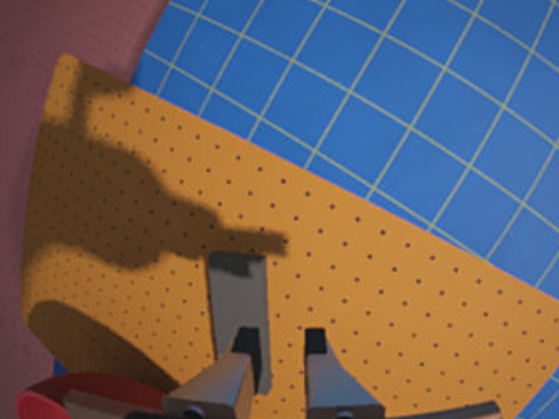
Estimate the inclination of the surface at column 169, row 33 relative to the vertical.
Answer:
Approx. 90°.
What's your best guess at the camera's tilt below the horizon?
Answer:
Approx. 68°.
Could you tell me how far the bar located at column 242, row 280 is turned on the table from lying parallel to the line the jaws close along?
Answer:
Approx. 89°.
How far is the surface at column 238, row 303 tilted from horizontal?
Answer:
Approx. 0°.
